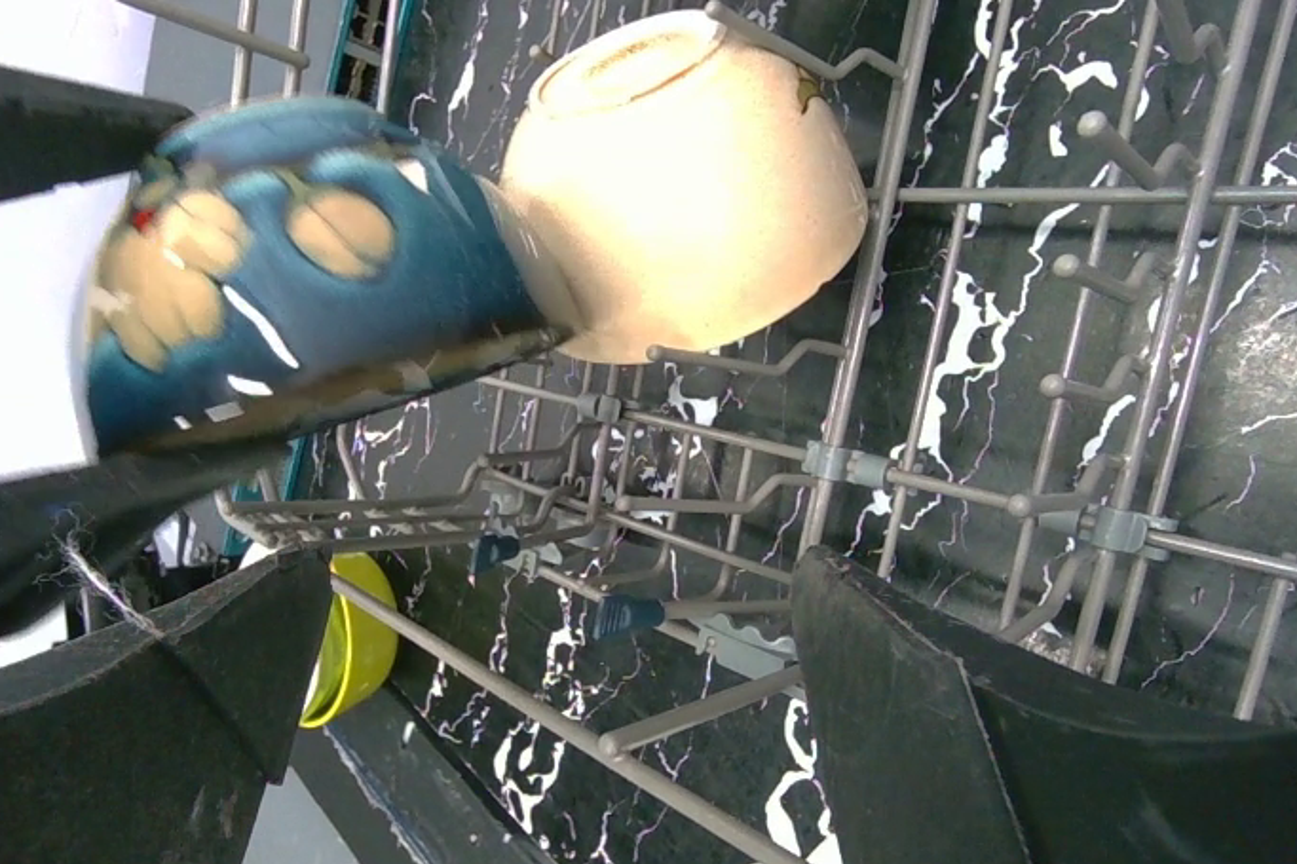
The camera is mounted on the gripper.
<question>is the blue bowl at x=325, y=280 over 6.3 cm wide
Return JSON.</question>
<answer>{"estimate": true}</answer>
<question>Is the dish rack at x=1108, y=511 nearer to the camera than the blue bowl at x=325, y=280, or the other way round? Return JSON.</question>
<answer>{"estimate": "blue bowl"}</answer>
